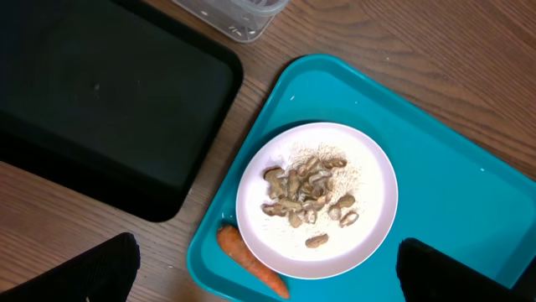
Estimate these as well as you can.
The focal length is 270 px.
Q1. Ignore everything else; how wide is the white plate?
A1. 7.3 in

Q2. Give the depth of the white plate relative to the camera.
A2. 13.0 in

